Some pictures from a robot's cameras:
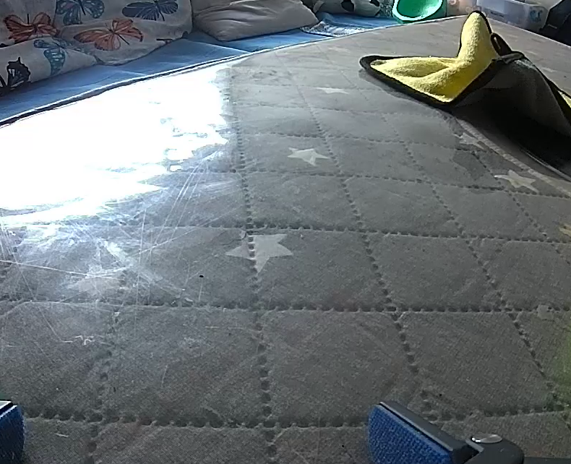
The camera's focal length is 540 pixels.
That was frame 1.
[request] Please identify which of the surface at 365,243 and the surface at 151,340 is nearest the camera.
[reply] surface at 151,340
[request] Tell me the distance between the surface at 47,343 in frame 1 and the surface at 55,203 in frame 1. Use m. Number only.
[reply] 0.099
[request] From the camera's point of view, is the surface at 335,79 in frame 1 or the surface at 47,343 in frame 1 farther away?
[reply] surface at 335,79 in frame 1
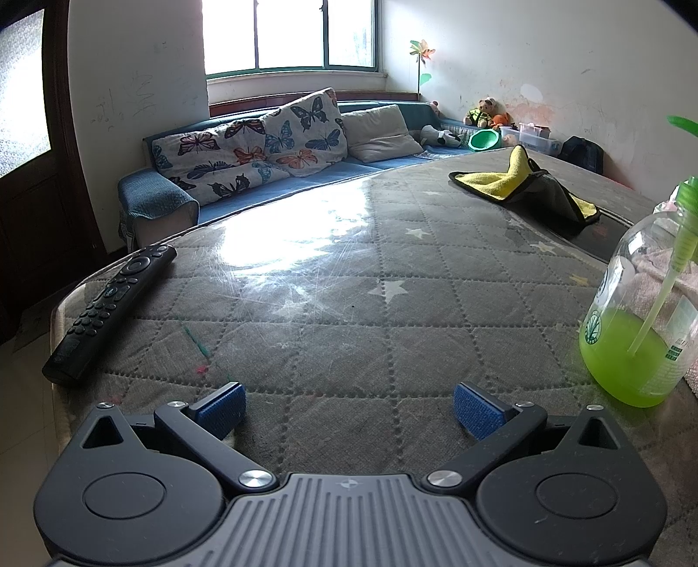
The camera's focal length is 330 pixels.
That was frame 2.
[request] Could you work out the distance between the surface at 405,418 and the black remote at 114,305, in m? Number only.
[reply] 0.208
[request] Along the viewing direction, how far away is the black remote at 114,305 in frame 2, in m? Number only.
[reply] 0.189
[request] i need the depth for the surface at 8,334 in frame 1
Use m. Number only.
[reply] 0.172
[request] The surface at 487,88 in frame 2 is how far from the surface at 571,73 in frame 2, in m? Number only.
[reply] 0.769
